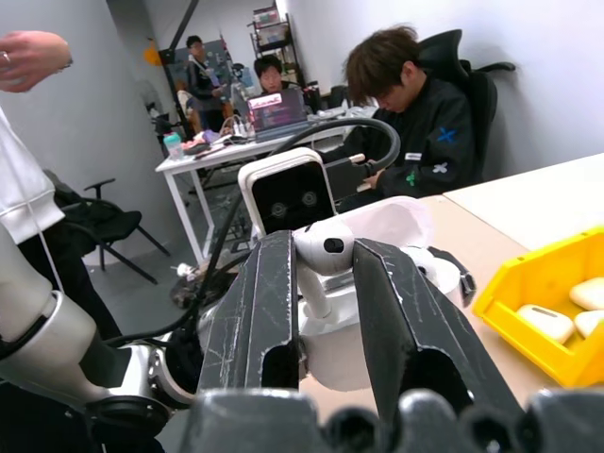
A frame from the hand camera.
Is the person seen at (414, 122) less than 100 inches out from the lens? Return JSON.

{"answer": true}

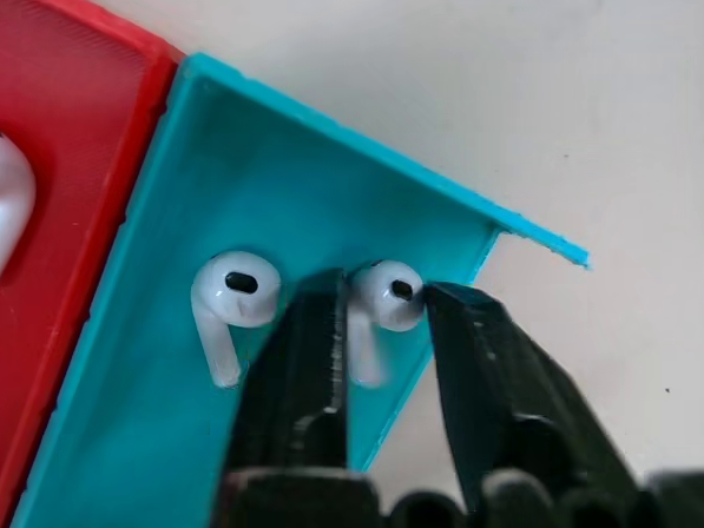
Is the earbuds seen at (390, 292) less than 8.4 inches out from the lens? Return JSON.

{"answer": true}

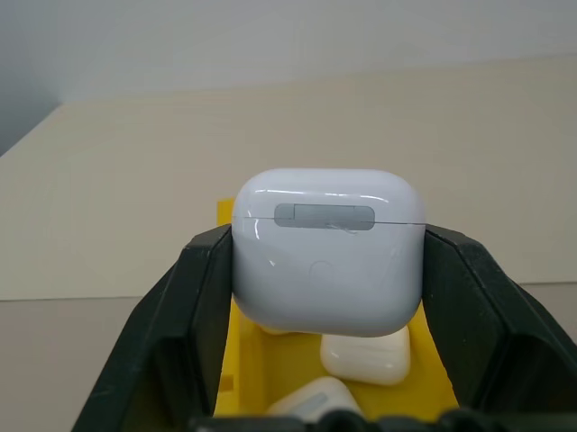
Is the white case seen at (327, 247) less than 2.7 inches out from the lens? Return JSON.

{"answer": false}

